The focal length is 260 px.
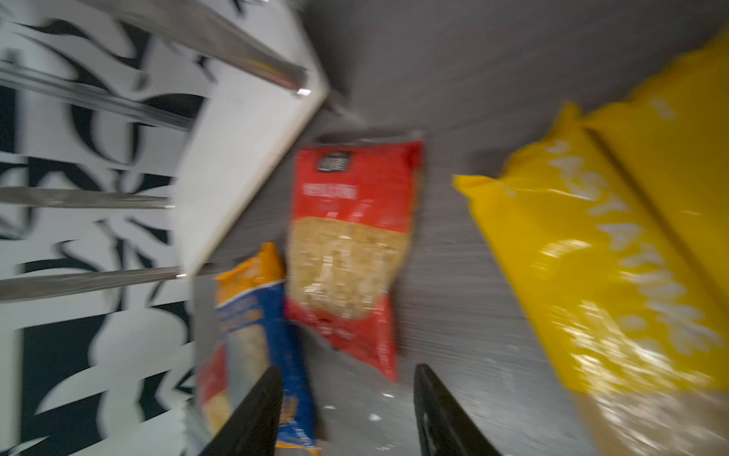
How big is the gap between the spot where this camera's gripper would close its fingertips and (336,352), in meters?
0.251

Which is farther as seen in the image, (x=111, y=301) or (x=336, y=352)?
(x=111, y=301)

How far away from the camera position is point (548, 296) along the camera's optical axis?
169 millimetres

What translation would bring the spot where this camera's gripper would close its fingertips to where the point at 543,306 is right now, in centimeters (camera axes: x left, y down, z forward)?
(-12.7, -0.3, 7.5)

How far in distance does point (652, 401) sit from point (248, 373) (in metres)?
0.410

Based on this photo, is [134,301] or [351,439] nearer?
[351,439]

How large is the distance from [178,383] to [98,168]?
544mm

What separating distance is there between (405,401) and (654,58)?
30.7 centimetres

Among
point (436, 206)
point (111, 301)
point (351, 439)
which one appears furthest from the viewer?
point (111, 301)

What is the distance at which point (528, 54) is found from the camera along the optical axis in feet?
0.631

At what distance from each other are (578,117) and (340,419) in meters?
0.369

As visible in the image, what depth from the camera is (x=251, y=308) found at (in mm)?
371

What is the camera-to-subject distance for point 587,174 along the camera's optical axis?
0.486 ft

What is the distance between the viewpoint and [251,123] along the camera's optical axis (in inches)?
13.51

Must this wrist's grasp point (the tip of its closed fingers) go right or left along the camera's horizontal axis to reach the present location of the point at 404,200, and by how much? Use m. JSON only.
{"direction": "right", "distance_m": 0.045}

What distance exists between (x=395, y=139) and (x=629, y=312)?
0.212m

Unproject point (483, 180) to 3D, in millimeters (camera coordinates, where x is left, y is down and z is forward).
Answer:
(-98, -35, 191)

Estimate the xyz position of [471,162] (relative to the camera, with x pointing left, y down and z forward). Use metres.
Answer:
(-0.102, -0.054, 0.218)

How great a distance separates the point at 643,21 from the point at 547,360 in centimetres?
21.1

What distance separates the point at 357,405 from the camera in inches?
12.00

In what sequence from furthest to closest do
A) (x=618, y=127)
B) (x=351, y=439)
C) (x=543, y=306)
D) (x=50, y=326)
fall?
(x=50, y=326), (x=351, y=439), (x=543, y=306), (x=618, y=127)

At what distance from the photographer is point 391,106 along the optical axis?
0.271 meters

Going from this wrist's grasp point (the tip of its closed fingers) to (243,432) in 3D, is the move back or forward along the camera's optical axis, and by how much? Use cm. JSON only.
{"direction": "back", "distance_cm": 3.4}

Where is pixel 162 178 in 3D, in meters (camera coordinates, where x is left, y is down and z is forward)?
(0.515, -0.132, 0.695)

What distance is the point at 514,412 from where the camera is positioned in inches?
7.81

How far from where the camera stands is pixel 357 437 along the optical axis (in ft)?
1.001

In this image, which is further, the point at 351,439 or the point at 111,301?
the point at 111,301
